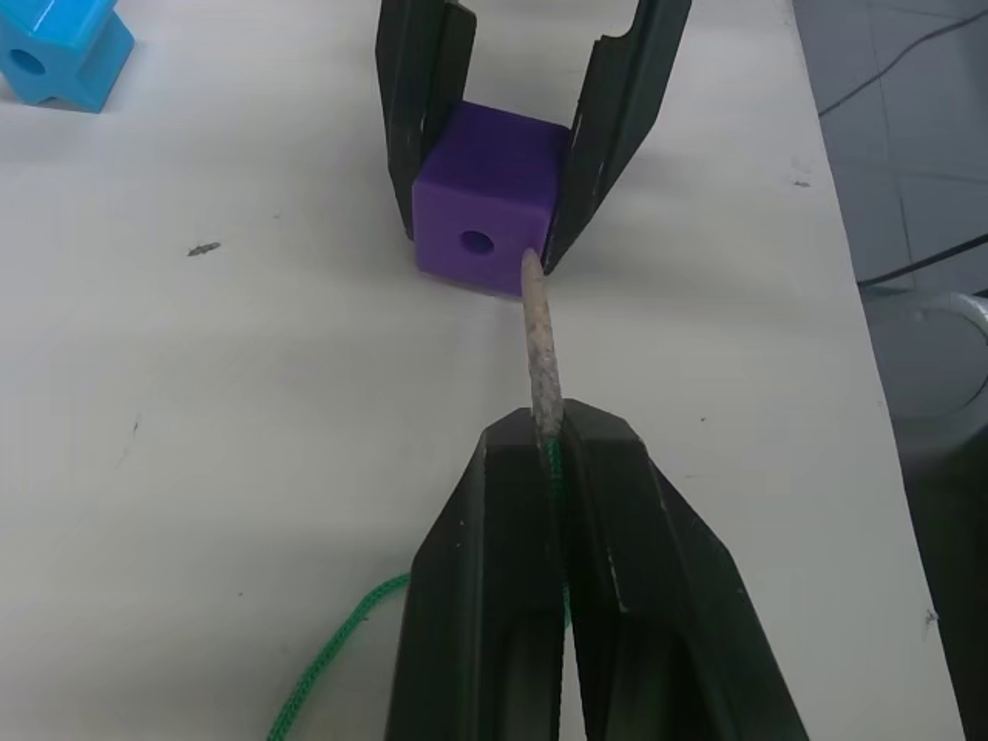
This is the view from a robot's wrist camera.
Question: Width of the purple block please. Answer in centimetres.
Answer: 2.9 cm

Question: What distance separates the purple block from the camera, in centimetres?
Answer: 12.6 cm

